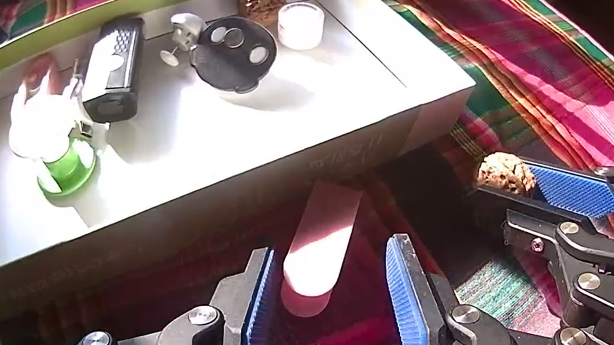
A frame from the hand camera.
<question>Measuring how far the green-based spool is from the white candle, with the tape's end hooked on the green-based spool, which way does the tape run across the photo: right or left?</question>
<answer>right</answer>
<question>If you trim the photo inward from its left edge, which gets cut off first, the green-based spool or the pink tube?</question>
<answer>the green-based spool</answer>
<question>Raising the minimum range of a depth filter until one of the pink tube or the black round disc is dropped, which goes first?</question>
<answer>the pink tube</answer>
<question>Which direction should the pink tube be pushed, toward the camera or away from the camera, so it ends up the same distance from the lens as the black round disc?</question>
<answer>away from the camera</answer>
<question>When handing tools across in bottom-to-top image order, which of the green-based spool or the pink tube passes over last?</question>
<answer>the green-based spool</answer>
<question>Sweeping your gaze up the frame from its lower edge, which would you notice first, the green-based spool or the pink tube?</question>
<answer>the pink tube</answer>
